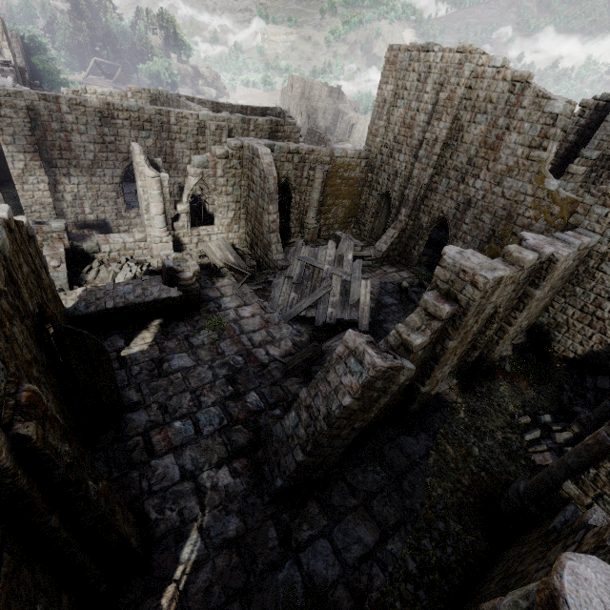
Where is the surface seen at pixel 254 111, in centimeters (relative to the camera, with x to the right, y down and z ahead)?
(-478, -1844, 2914)

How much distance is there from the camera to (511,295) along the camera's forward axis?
33.9 feet

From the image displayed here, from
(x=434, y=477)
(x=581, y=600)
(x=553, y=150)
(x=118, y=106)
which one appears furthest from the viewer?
(x=118, y=106)

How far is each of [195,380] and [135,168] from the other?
36.2ft

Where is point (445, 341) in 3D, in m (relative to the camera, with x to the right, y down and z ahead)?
(3.96, 1.03, 8.59)

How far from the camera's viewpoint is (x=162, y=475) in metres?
8.16

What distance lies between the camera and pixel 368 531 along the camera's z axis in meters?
7.91

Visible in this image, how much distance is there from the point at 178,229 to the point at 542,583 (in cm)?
1849

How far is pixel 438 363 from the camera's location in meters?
9.01

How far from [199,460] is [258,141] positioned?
15971 mm

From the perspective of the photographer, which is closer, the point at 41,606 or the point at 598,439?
the point at 41,606

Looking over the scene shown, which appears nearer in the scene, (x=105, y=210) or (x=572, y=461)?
(x=572, y=461)

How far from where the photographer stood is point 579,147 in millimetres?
19828

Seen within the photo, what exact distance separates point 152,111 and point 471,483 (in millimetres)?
22254

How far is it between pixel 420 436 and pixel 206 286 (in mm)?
11676

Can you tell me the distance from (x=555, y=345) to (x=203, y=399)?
54.8 feet

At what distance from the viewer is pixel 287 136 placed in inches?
854

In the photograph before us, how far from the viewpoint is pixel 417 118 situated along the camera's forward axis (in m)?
18.7

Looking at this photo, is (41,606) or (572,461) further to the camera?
(572,461)

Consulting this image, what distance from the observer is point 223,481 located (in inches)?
325

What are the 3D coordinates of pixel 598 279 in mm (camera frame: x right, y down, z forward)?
(12868, -1109, 13391)

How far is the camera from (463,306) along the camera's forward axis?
795cm

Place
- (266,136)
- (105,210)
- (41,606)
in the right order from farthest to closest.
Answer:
(266,136)
(105,210)
(41,606)
